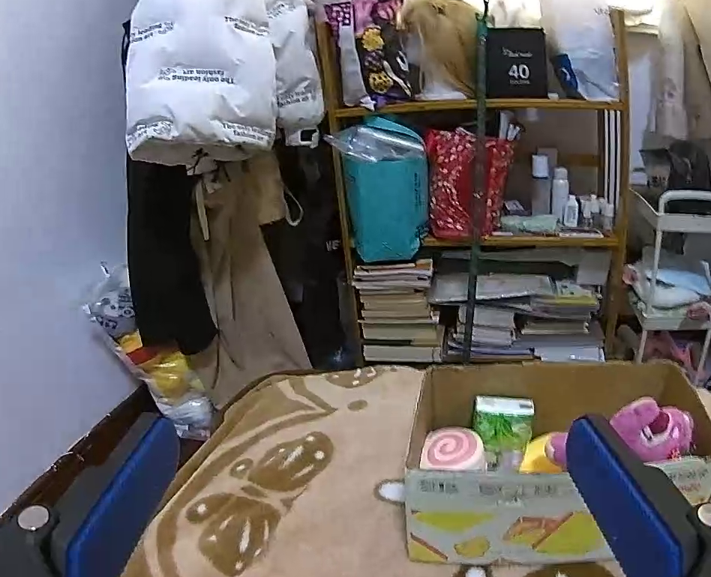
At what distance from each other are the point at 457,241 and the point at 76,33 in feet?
3.646

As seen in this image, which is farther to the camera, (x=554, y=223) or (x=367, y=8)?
(x=554, y=223)

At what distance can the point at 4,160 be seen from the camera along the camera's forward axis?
2.574ft

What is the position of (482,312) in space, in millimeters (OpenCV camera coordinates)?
(317, 59, 1129)

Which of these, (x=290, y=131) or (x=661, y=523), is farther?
(x=290, y=131)

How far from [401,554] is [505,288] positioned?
86.4 cm

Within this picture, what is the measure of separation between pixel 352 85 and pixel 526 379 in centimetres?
81.1

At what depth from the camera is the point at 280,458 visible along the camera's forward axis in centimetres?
47.4

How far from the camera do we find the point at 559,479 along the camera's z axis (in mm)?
258

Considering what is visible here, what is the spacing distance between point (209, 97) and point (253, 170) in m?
0.367

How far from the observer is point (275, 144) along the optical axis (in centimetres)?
111.7

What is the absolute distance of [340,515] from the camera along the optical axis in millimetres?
385

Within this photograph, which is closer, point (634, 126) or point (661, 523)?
point (661, 523)

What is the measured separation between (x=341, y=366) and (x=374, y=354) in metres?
0.125

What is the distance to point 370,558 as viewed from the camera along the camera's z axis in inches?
13.11

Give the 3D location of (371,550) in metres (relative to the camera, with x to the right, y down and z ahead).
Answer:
(0.012, 0.218, 0.341)

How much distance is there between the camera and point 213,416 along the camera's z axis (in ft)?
3.781

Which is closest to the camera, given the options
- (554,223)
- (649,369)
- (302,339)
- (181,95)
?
(649,369)

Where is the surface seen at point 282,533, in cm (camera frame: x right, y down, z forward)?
(-6.7, 22.1, 37.2)

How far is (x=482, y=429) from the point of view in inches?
15.18

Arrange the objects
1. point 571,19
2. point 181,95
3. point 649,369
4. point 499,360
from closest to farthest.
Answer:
point 649,369
point 181,95
point 571,19
point 499,360

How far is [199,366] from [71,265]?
413mm

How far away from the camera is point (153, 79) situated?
660 mm
